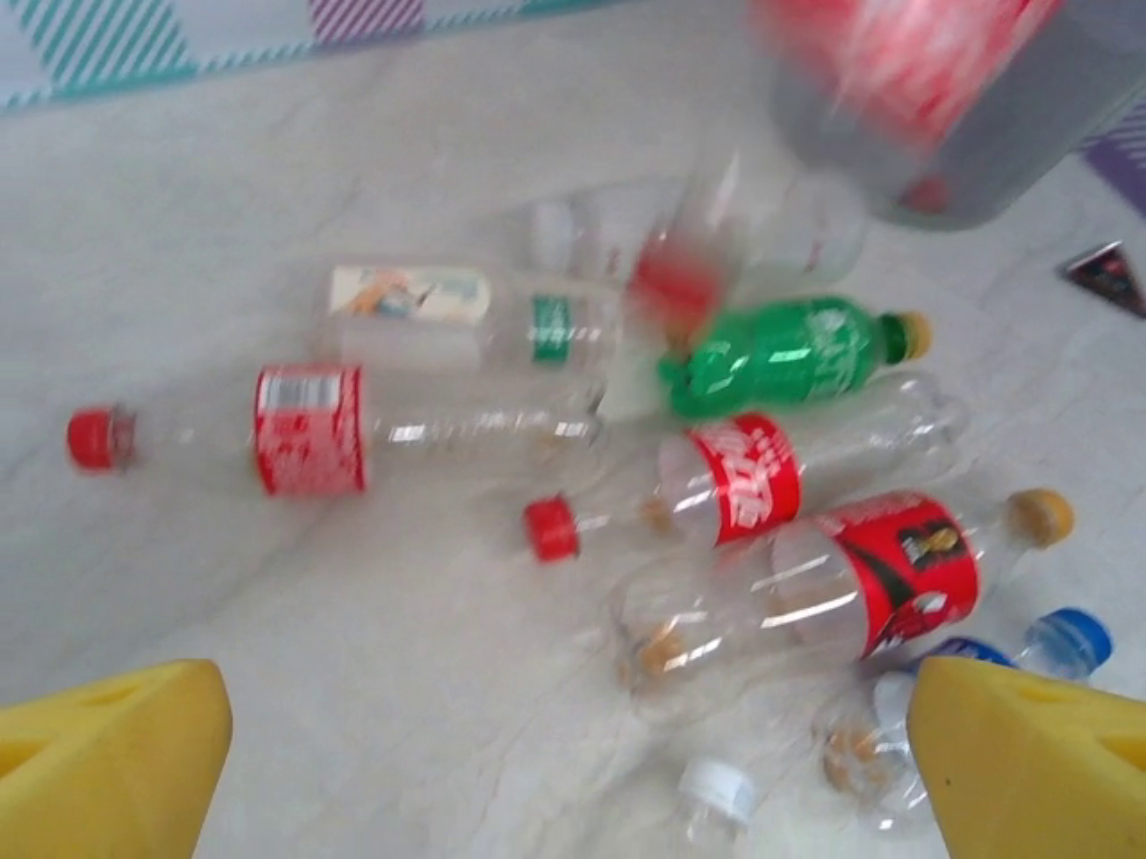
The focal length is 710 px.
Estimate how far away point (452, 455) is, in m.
0.366
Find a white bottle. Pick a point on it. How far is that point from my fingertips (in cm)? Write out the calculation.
Where the fingertips would meet: at (568, 697), depth ≈ 9.3 cm
White bottle: at (846, 582), depth ≈ 30.4 cm
Forward = object depth - fingertip depth = 30.4 - 9.3 = 21.1 cm
Right of the fingertips ≈ 12.2 cm
Down from the fingertips ≈ 3.0 cm
Distance = sqrt(forward^2 + right^2 + down^2) = sqrt(21.1^2 + 12.2^2 + 3.0^2) = 24.6 cm
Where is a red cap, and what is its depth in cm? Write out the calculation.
Pixel: (550, 527)
Edge pixels: (542, 499), (562, 558)
Size in the image = sqrt((562 - 542)^2 + (558 - 499)^2) = 62 px
Real size ≈ 2.9 cm
Depth = focal length * real size / size in the image = 710 * 2.9 / 62 = 33.2 cm
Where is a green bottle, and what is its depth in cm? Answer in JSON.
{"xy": [801, 349], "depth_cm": 37.5}
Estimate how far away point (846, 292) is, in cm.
47.6
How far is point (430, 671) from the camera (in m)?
0.326
